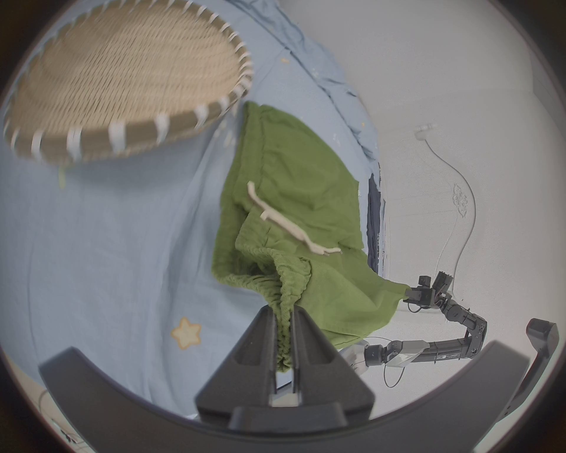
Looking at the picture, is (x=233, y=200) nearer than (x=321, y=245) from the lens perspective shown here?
Yes

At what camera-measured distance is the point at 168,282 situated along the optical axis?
0.411 feet

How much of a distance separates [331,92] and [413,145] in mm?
955

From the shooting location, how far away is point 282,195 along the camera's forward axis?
0.729 ft

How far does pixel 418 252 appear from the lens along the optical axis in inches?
29.33

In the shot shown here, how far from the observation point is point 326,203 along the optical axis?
0.32 m

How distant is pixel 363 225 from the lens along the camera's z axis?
0.58m

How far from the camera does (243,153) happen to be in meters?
0.18

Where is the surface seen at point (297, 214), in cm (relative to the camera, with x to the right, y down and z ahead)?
(2.5, -2.1, 25.2)

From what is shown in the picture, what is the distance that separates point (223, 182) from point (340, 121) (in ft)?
2.07

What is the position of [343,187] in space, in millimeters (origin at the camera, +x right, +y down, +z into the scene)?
(168, -110, 402)

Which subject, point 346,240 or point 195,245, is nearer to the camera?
point 195,245

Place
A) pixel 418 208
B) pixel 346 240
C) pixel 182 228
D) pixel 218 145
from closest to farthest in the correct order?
pixel 182 228, pixel 218 145, pixel 346 240, pixel 418 208

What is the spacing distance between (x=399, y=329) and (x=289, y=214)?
3.348 feet

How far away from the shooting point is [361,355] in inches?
16.62

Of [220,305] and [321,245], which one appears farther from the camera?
[321,245]

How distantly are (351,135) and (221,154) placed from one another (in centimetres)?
70.6

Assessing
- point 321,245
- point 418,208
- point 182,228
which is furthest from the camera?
point 418,208

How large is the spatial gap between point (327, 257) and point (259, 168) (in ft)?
0.68

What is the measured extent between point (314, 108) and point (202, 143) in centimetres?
39.5

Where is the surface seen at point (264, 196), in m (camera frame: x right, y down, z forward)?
(-0.024, -0.040, 0.199)

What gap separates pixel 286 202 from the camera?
0.23m

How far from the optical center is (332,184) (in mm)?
330
